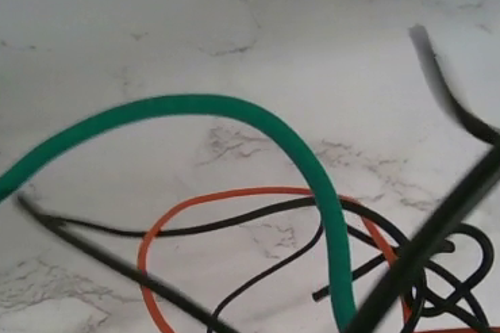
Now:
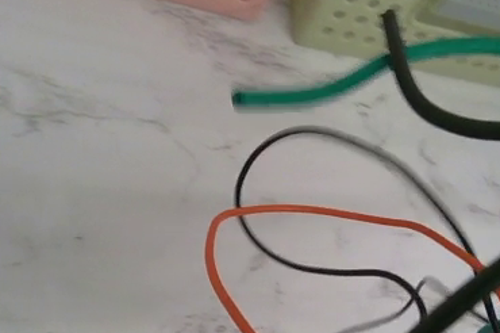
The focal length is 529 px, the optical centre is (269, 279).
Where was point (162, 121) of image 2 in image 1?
out of view
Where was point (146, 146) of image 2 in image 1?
out of view
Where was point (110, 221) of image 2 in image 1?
out of view
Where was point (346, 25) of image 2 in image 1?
out of view
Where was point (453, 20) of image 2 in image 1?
out of view
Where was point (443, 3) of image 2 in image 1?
out of view
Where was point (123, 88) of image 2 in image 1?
out of view
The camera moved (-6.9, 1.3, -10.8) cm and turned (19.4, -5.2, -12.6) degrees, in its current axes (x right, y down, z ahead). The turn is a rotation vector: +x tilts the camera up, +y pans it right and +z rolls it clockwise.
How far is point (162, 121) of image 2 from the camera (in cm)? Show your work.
In image 1: out of view, so can't triangulate
Depth by eye ≈ 30.1 cm
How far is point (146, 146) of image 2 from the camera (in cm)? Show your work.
In image 1: out of view, so can't triangulate
Depth by eye ≈ 29.4 cm
